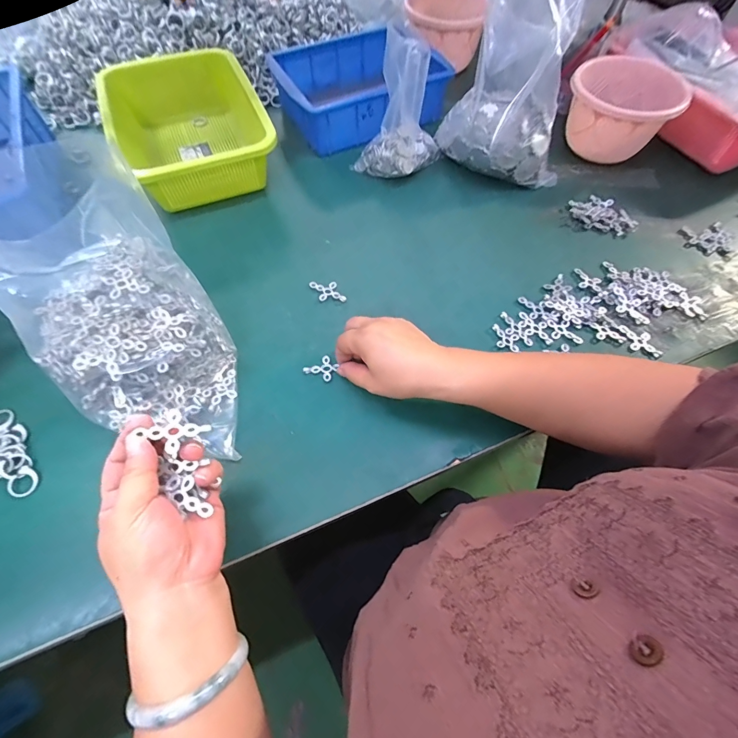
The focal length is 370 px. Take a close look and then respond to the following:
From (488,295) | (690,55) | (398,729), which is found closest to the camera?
(398,729)

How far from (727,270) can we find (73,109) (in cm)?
96.1

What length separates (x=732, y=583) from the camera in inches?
6.46

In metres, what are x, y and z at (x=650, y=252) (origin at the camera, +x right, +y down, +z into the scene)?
(0.360, -0.149, 0.474)

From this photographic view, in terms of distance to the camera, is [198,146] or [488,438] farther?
[198,146]

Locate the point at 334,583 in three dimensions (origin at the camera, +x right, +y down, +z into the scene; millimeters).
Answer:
(-41, 255, 441)

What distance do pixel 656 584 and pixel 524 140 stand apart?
0.49 m

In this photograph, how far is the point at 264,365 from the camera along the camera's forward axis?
39.0 cm

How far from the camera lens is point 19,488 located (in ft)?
1.08

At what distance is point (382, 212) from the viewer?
0.50 metres

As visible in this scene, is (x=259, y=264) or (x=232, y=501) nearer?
(x=232, y=501)

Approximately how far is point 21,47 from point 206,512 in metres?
0.85

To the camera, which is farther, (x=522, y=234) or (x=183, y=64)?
(x=183, y=64)

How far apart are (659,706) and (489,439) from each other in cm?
22.5

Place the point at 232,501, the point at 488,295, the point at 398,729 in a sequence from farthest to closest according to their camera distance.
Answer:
the point at 488,295 > the point at 232,501 > the point at 398,729

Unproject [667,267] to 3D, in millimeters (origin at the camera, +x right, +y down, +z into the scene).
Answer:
(376, -128, 466)

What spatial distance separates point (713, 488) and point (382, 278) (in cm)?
34.7

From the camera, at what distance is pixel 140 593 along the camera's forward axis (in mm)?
217

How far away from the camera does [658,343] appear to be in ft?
1.35

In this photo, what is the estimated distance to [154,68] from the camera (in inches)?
21.20

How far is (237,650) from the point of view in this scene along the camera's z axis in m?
0.24

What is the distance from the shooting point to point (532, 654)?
17.3 centimetres

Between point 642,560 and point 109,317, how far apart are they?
393 millimetres
